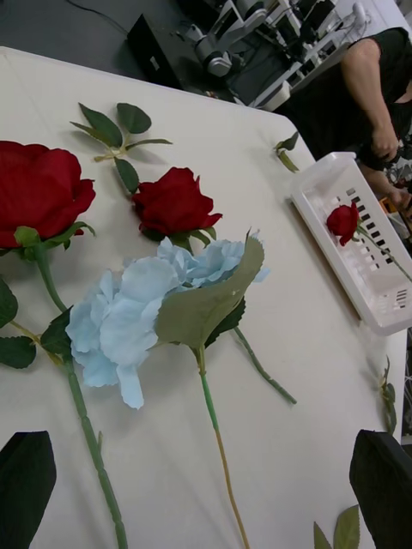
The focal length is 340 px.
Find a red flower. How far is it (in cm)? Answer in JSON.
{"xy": [345, 221], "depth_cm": 73.5}
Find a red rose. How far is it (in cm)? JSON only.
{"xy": [176, 201], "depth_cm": 32.0}
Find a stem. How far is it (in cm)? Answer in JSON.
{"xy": [255, 361], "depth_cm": 38.7}
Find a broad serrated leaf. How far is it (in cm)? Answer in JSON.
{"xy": [21, 352], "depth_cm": 20.0}
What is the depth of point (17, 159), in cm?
18.8
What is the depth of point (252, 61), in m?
3.69
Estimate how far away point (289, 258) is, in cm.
58.4
